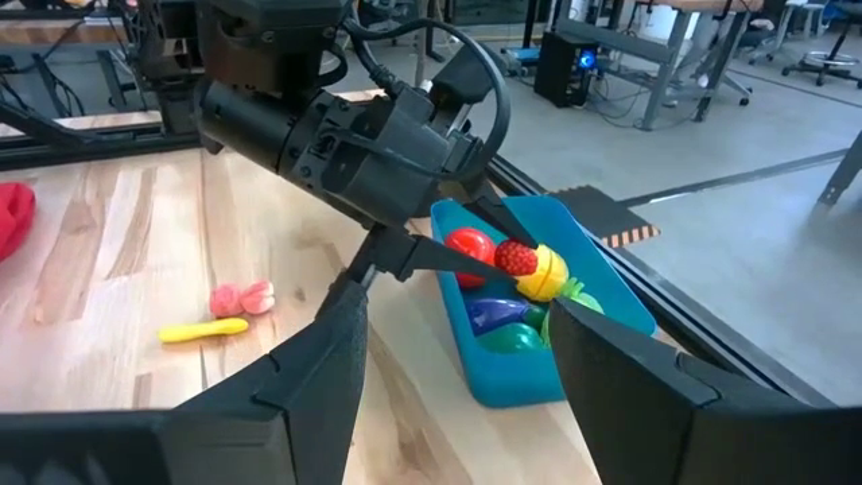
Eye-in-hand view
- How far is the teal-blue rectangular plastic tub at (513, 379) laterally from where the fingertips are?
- Right 4.5cm
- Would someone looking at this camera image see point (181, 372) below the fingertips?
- Yes
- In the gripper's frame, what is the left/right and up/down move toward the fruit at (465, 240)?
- Right 2.2cm; down 8.1cm
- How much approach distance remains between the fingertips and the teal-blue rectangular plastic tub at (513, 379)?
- 13.8cm
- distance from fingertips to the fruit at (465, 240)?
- 28.3cm
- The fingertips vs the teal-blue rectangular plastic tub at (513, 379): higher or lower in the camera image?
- Higher
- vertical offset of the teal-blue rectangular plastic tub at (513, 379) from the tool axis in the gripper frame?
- Down 12.8cm
